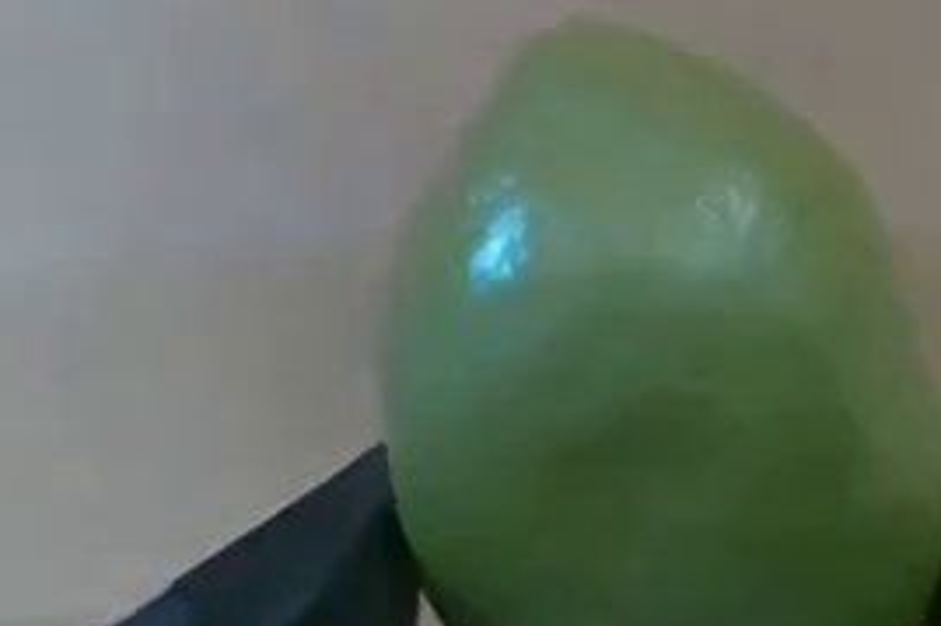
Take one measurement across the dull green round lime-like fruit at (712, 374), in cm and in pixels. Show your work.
Real span: about 4.2 cm
Edges: (396, 482), (906, 309)
Span in pixels = sqrt((906 - 396)^2 + (482 - 309)^2) = 539 px
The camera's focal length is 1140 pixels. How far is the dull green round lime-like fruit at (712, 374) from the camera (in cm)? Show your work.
Distance = focal length * real span / span in pixels = 1140 * 4.2 / 539 = 8.9 cm
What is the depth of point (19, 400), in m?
0.124
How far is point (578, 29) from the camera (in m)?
0.106
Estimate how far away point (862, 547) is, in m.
0.084
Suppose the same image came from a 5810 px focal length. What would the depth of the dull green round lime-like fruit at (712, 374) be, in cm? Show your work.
Distance = focal length * real span / span in pixels = 5810 * 4.2 / 539 = 45.3 cm
